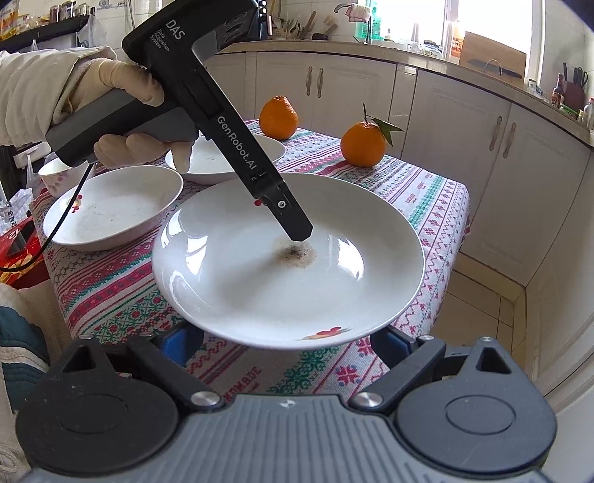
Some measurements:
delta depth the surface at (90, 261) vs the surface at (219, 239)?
3.9 centimetres
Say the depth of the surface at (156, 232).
27.6 centimetres
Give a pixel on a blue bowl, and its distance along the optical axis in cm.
I don't see any blue bowl in this image.
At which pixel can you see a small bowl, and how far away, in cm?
(56, 175), 28.2 centimetres
